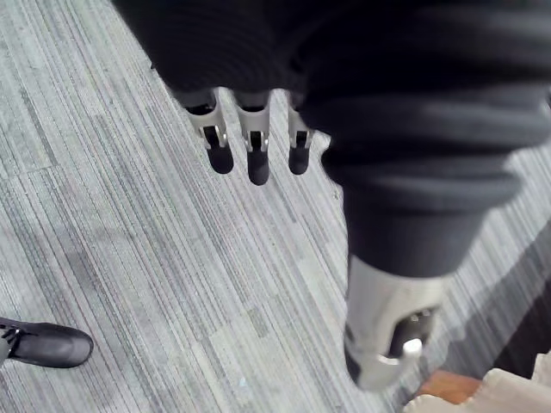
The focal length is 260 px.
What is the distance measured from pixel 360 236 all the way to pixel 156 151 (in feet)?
2.02

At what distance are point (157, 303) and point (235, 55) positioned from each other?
0.56m

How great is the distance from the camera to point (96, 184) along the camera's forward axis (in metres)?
0.52

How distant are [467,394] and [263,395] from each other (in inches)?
18.81

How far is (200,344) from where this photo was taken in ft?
1.77

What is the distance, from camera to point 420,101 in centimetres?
4.7

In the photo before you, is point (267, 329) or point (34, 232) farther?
point (267, 329)

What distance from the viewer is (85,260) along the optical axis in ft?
1.61

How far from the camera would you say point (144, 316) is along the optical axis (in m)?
0.51

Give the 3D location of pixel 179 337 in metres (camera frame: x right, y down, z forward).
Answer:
(-0.212, 0.253, 0.528)

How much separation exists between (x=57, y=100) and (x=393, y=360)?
717mm

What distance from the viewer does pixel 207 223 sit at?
1.952ft

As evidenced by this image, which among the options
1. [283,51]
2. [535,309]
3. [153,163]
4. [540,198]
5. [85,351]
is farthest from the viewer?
[540,198]

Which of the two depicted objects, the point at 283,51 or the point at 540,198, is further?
the point at 540,198

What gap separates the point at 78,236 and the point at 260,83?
0.57 m

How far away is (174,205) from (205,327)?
0.894 ft

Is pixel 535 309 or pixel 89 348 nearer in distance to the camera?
pixel 89 348

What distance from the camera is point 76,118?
20.88 inches

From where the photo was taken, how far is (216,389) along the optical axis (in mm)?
537

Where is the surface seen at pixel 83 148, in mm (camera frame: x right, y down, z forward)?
(-405, -132, 524)

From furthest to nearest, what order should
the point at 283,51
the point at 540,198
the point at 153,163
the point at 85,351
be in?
the point at 540,198 → the point at 153,163 → the point at 85,351 → the point at 283,51

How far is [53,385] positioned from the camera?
1.439ft

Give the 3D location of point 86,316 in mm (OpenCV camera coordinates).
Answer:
(-363, 189, 476)
